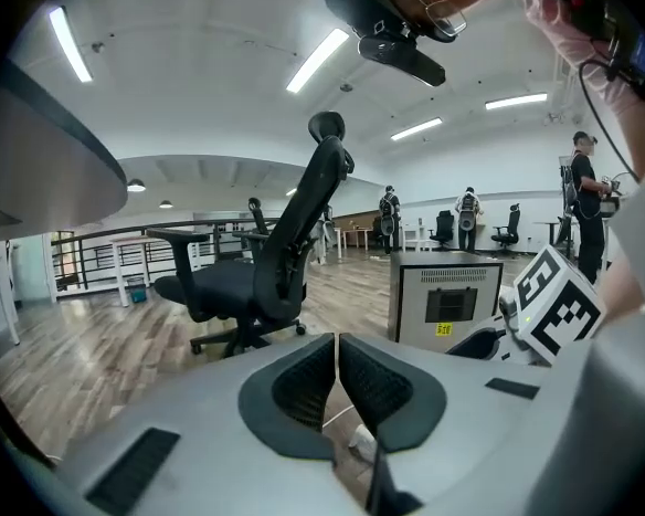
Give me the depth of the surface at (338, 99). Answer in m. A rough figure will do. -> 2.53 metres.
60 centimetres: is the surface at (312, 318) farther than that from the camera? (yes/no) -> Yes.
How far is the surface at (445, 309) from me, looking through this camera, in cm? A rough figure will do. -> 52 centimetres.
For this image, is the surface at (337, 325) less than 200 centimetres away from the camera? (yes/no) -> Yes.
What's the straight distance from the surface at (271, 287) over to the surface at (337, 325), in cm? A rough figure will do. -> 71 centimetres.
